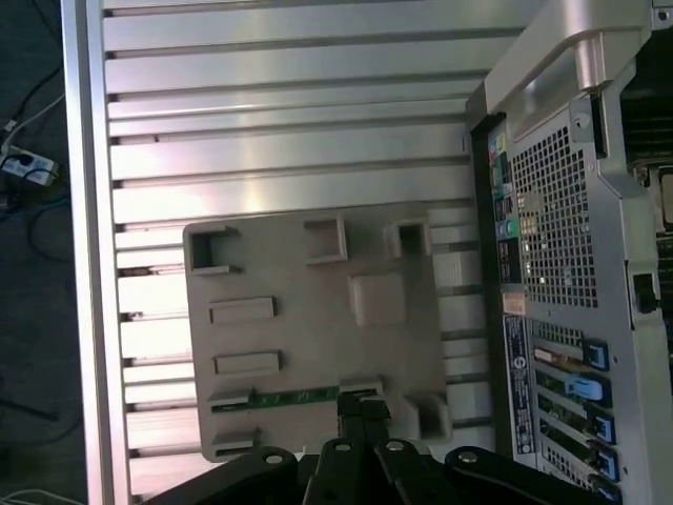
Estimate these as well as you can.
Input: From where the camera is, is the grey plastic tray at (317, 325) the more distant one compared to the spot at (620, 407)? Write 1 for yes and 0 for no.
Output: 1
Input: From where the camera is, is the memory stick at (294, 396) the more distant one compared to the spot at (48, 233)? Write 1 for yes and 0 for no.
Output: 0
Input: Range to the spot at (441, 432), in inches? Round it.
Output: Approximately 13 in
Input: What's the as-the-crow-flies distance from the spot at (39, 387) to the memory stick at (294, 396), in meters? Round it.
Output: Approximately 1.15 m
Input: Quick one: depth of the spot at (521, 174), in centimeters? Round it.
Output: Approximately 31 cm
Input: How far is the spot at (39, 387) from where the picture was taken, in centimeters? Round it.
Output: Approximately 115 cm
